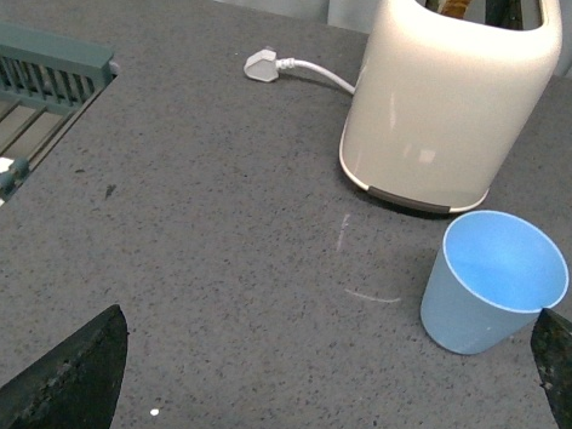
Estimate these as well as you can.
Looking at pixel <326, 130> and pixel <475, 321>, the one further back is pixel <326, 130>.
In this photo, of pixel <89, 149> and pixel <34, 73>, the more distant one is pixel <34, 73>.
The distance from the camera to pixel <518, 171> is 19 inches.
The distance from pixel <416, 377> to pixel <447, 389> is 1 inch.
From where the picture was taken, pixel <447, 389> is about 13 inches away.
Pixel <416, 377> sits 13 inches from the camera.
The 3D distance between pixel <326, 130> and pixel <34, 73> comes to 14 inches.
